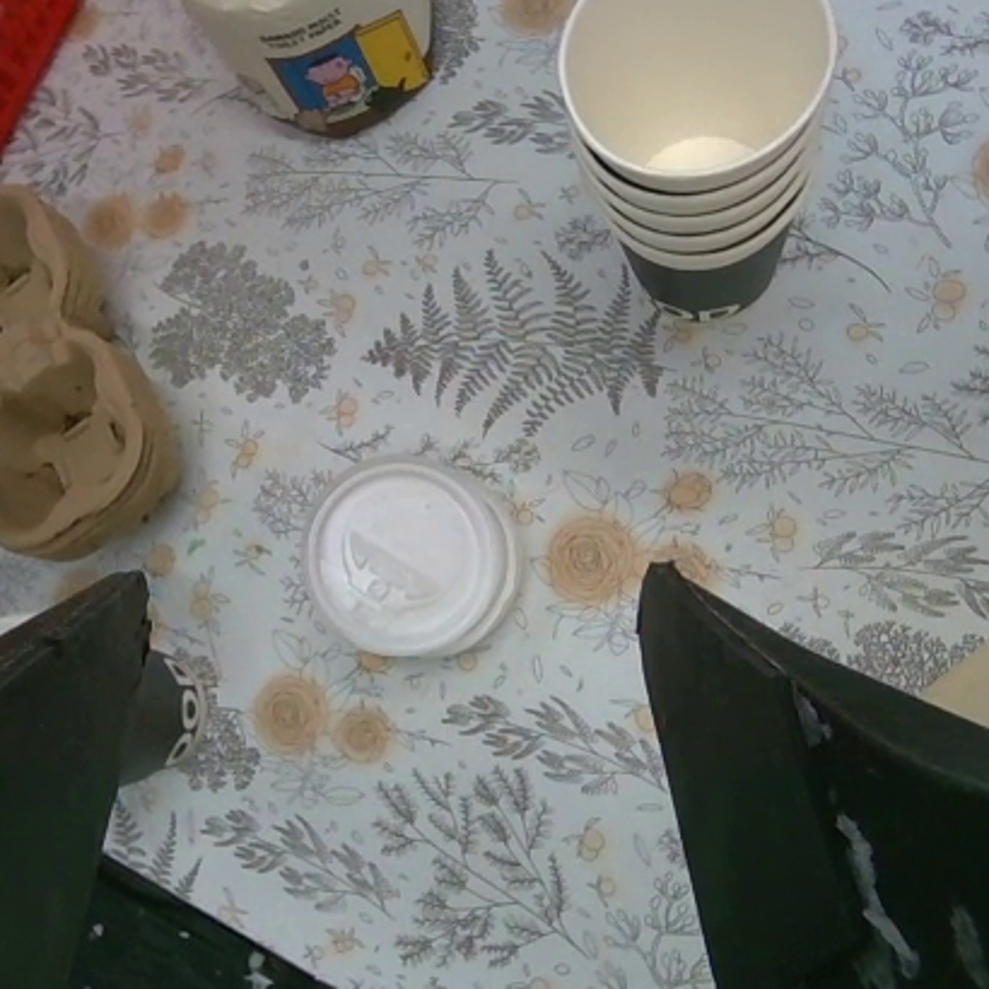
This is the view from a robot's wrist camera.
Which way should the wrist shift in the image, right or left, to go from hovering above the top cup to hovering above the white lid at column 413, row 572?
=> Left.
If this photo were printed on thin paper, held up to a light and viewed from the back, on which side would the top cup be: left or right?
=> Left.
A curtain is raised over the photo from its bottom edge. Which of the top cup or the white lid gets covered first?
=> The white lid.
